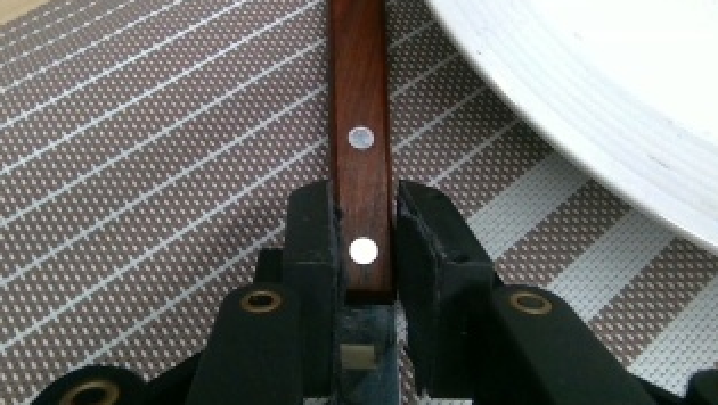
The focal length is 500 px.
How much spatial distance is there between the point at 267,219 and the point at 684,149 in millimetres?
85

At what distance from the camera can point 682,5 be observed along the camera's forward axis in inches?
5.71

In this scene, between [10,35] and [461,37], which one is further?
[10,35]

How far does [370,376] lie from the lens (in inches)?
3.36

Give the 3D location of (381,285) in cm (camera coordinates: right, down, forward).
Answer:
(0.4, 1.5, 9.0)

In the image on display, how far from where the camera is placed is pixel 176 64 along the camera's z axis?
0.128m

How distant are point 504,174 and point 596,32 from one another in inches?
1.97

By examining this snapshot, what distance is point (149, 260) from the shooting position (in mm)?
107

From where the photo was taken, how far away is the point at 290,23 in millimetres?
137

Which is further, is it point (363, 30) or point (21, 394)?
point (363, 30)

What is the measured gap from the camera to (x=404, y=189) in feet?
0.310

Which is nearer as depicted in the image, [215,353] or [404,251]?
[215,353]

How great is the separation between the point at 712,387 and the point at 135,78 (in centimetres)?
13.1

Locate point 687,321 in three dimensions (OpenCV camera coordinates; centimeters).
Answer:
(7.2, 2.6, 11.5)

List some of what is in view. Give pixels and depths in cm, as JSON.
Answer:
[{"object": "riveted wooden handle", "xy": [356, 67], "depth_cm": 11.1}, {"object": "white plate", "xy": [634, 44], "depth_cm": 13.8}, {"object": "striped placemat", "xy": [67, 149], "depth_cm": 11.6}]

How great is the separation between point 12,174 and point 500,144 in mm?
120

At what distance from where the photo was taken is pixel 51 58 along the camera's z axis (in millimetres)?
129

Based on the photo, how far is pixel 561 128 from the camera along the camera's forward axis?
8.9 centimetres
